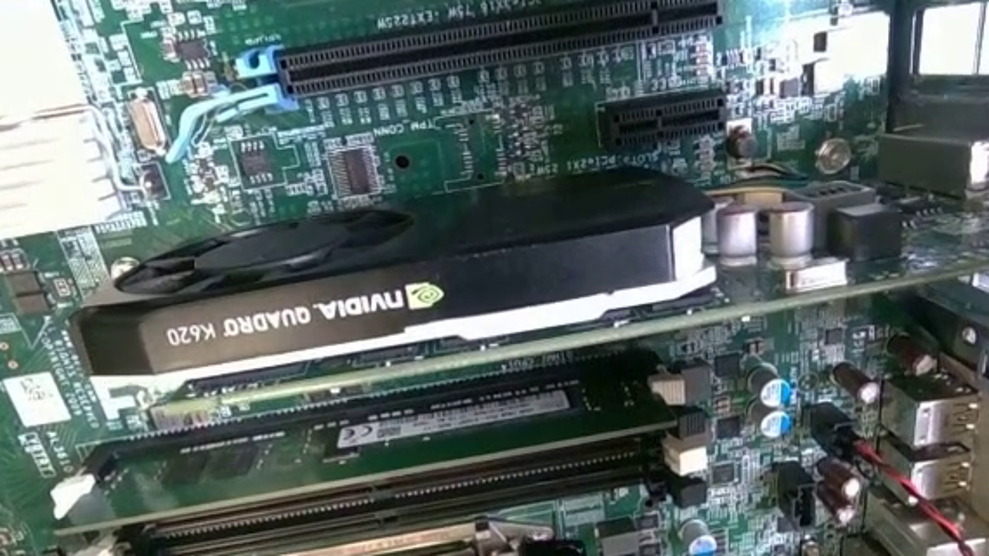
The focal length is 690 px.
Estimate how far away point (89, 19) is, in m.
0.133
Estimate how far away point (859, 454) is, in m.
0.168
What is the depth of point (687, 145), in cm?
15.3
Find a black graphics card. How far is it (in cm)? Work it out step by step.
Pixel: (396, 273)
Edge pixels: (77, 324), (699, 228)
Size in the image = √((699 − 77)² + (324 − 228)²) = 629 px
Real size ≈ 8.4 cm
Depth = focal length × real size / size in the image = 690 × 8.4 / 629 = 9.2 cm
